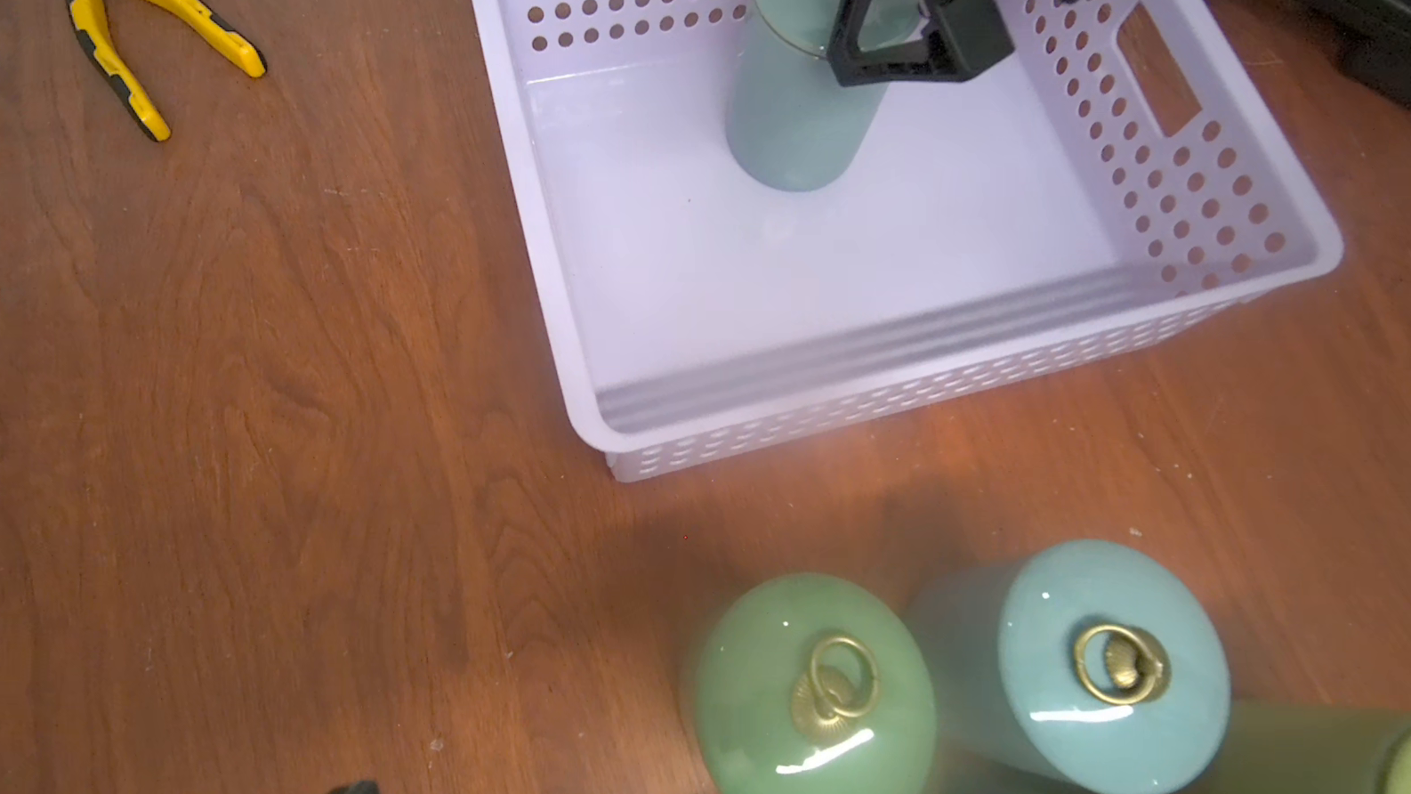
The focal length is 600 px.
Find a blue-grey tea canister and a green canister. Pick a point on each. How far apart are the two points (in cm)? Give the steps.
Blue-grey tea canister: at (1071, 648), depth ~ 19.6 cm
Green canister: at (810, 692), depth ~ 18.4 cm
Difference across the image ~ 8.9 cm
Depth difference = 19.6 - 18.4 = 1.2 cm
Distance = sqrt(difference across the image**2 + depth difference**2) = sqrt(8.9**2 + 1.2**2) = 9.0 cm
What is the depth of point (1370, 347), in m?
0.338
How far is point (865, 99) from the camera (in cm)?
28.8
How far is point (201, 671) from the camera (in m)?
0.260
